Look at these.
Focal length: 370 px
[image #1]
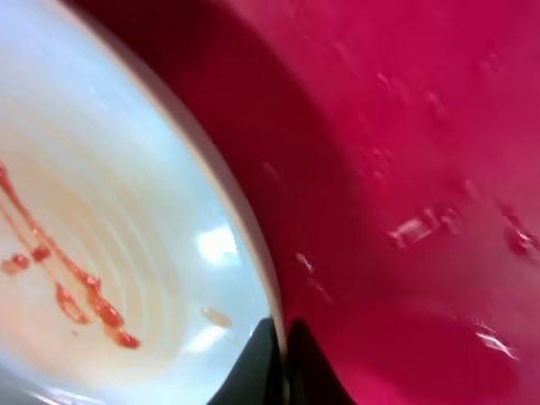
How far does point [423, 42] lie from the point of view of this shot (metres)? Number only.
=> 0.064
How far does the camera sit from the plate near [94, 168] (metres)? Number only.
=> 0.087
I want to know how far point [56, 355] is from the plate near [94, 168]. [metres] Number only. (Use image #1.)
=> 0.082
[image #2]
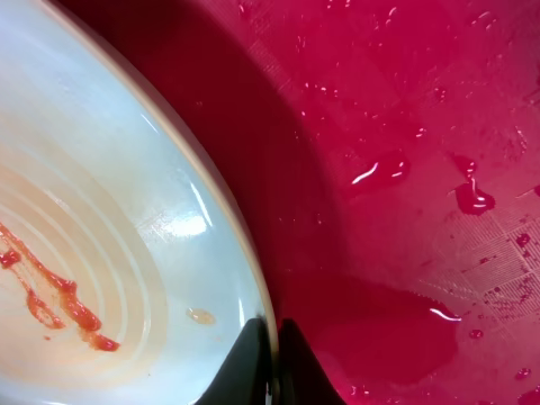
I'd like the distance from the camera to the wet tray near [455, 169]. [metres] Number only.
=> 0.071
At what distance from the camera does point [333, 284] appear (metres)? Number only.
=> 0.090
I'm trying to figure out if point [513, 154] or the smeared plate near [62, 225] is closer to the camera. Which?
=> point [513, 154]
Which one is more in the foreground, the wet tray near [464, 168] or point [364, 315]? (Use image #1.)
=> wet tray near [464, 168]
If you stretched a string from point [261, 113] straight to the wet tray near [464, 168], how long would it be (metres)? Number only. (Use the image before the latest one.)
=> 0.044
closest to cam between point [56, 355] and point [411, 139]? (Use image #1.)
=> point [411, 139]
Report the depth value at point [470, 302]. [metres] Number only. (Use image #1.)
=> 0.088
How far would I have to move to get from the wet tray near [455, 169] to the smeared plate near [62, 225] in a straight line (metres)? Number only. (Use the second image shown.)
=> 0.094
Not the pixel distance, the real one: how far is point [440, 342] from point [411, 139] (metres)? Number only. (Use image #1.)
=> 0.058
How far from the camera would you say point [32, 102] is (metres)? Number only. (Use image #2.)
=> 0.079
